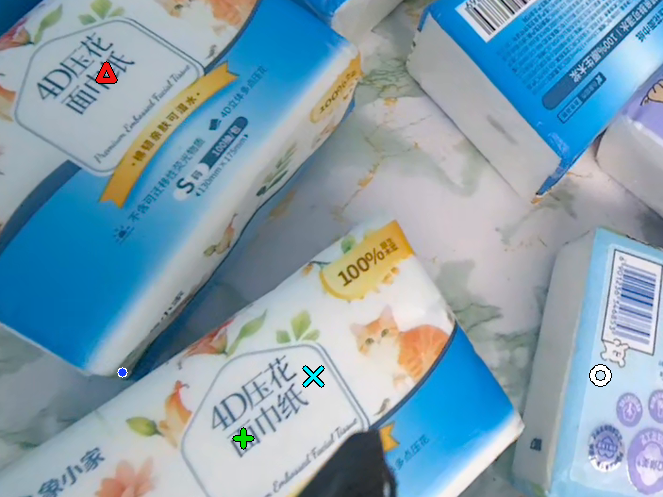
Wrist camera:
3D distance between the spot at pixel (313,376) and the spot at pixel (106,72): 11.7cm
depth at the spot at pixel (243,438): 22.8cm
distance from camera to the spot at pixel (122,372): 25.1cm
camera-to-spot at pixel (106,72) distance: 24.5cm
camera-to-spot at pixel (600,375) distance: 25.1cm
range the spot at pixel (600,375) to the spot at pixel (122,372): 16.7cm
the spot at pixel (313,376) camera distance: 23.1cm
